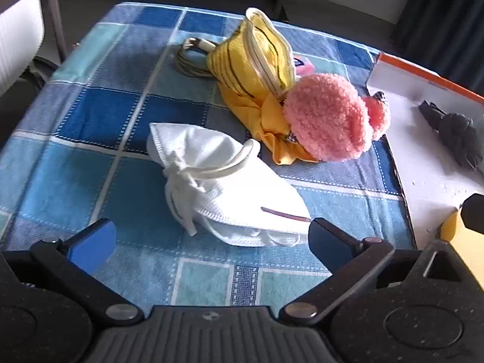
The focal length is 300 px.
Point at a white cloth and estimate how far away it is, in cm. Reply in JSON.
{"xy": [219, 185], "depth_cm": 17.1}
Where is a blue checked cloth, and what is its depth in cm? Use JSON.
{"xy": [75, 163], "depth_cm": 21.4}
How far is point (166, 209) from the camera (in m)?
0.202
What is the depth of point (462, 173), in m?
0.263
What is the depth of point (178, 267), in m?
0.177
